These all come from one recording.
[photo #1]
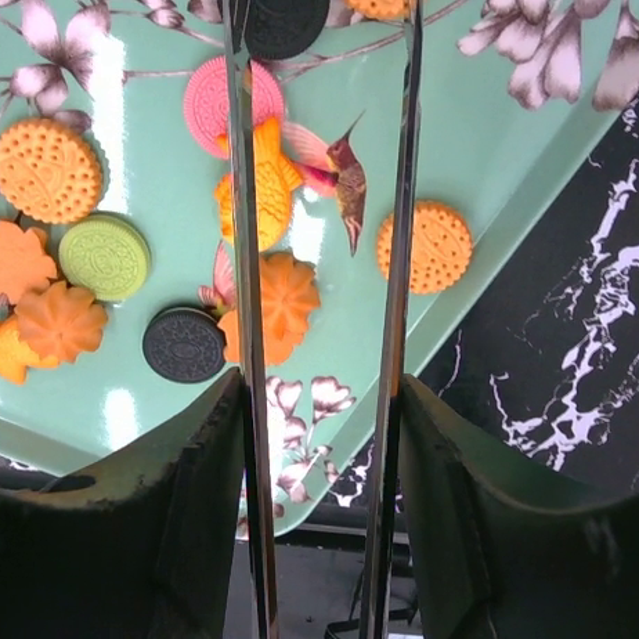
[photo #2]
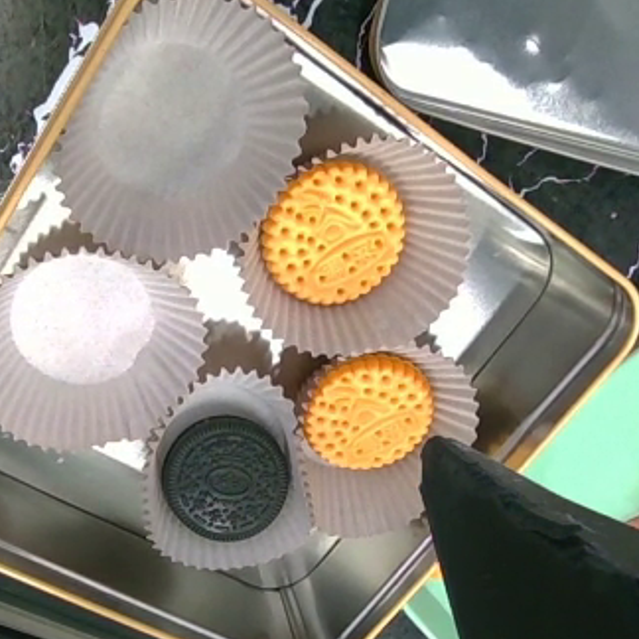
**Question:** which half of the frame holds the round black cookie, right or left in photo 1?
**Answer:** left

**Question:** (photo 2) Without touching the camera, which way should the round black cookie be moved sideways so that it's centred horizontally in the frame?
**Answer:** right

